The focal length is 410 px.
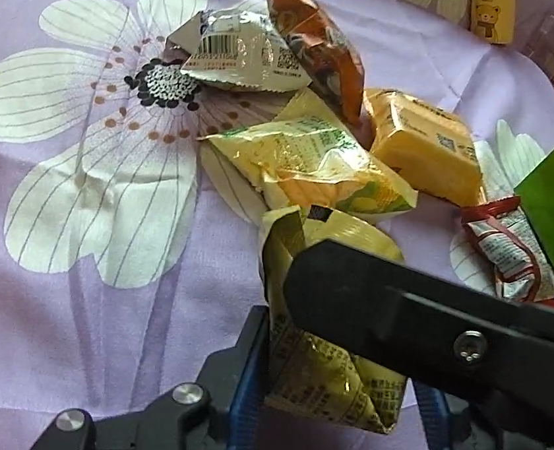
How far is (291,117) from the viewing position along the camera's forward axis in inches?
8.81

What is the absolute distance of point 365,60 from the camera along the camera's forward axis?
0.305 meters

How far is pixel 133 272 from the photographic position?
0.495ft

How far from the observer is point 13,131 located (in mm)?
162

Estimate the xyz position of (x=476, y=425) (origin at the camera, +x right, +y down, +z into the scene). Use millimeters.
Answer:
(38, 40, 66)

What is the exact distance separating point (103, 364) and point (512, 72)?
525mm

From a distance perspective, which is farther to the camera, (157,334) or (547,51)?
(547,51)

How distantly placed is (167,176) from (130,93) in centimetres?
6.0

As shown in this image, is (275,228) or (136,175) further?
(136,175)

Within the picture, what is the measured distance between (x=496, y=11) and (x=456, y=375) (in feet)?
1.901

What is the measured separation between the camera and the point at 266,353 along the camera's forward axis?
0.327 feet

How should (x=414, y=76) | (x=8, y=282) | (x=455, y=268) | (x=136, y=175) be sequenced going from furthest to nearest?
(x=414, y=76), (x=455, y=268), (x=136, y=175), (x=8, y=282)

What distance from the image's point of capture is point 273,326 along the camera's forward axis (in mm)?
102

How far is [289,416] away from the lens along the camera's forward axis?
0.138 meters

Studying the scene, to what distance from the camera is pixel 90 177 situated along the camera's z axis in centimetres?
16.7

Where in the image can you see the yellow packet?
(328, 353)

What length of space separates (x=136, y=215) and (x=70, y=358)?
0.066 metres

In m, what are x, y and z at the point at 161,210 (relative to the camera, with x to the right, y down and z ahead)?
(-0.050, -0.006, 0.170)
